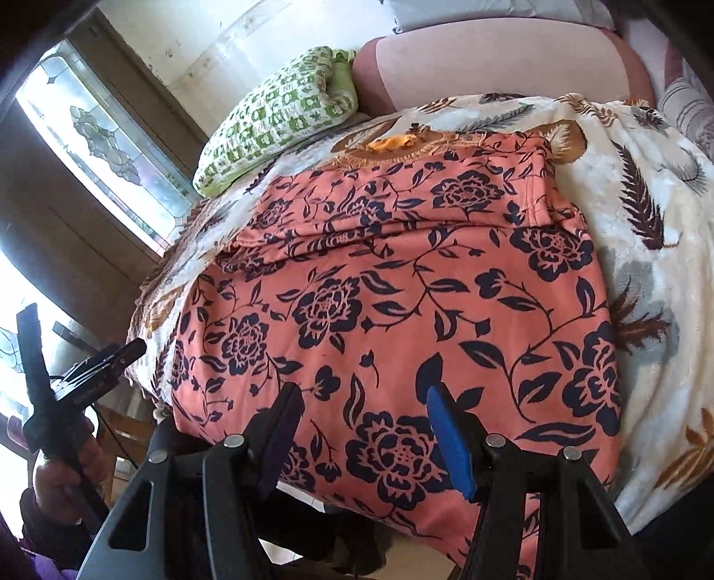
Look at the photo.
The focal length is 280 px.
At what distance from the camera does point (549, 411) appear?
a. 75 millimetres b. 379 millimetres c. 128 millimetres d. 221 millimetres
c. 128 millimetres

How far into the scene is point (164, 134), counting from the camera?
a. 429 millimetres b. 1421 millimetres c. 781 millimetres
c. 781 millimetres

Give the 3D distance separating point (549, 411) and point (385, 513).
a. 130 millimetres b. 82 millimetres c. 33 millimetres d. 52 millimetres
a. 130 millimetres

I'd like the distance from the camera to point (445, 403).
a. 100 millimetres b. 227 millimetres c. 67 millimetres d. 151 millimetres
a. 100 millimetres

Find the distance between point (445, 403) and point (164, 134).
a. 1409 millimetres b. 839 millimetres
a. 1409 millimetres

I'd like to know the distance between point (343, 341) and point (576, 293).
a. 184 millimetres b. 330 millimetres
a. 184 millimetres

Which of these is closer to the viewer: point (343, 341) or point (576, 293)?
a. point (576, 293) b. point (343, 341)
a. point (576, 293)

